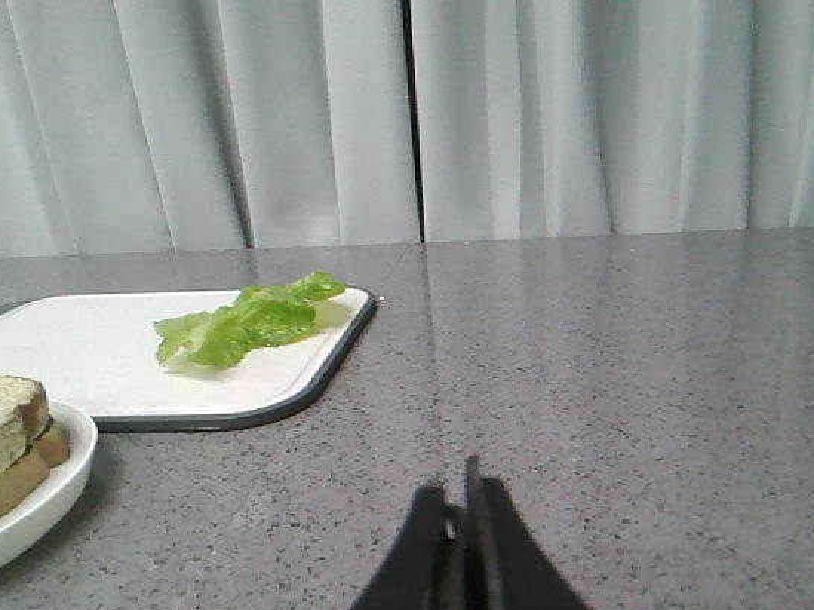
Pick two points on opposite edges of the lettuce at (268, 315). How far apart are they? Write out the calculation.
Actual size ≈ 14.4 cm
Edge pixels: (157, 358), (344, 287)
Size in the image = √((344 − 157)² + (358 − 287)²) = 200 px
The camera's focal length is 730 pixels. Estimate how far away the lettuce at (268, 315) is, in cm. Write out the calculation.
Depth = focal length × actual size / size in the image = 730 × 14.4 / 200 = 52.6 cm
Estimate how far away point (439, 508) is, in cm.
10.2
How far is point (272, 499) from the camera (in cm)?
32.5
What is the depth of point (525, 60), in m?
0.707
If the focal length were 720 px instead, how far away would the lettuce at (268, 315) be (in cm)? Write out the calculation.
Depth = focal length × actual size / size in the image = 720 × 14.4 / 200 = 51.8 cm
